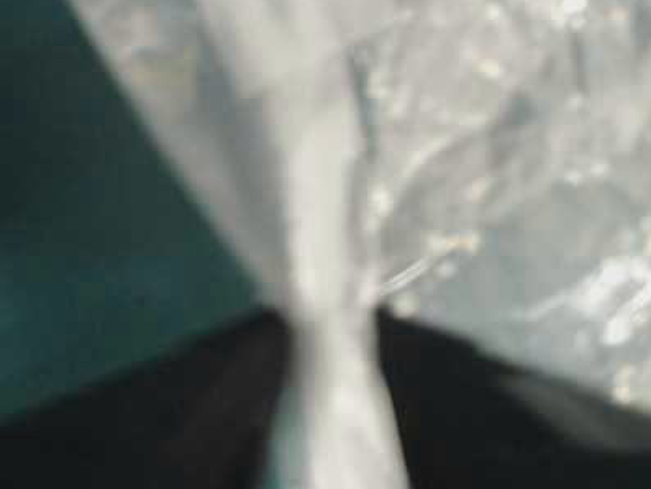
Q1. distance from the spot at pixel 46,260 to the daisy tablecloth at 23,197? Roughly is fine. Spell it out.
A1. daisy tablecloth not visible

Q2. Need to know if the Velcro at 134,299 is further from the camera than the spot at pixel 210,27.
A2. no Velcro visible

